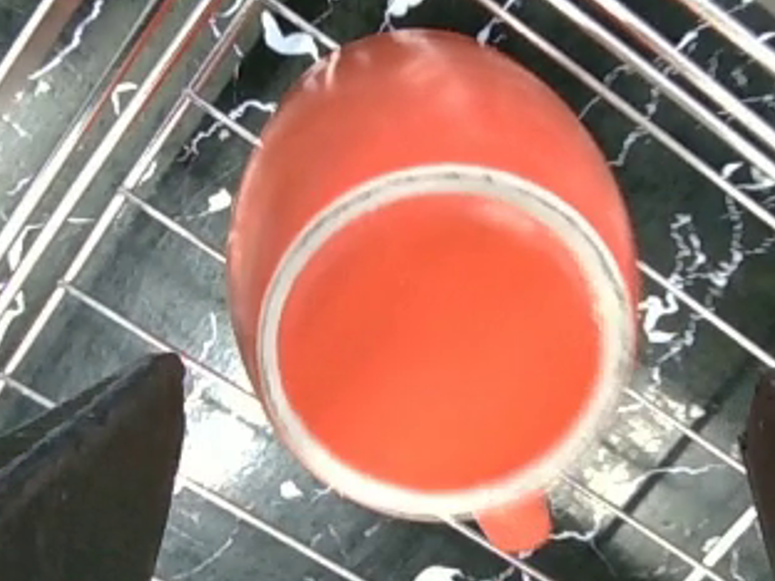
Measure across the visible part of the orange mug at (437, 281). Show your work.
Physical size ≈ 7.3 cm
Edges: (240, 192), (629, 368)
Size in pixels = √((629 - 240)² + (368 - 192)²) = 427 px
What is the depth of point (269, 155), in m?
0.172
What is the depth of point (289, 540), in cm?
29.8
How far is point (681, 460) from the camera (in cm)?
30.4
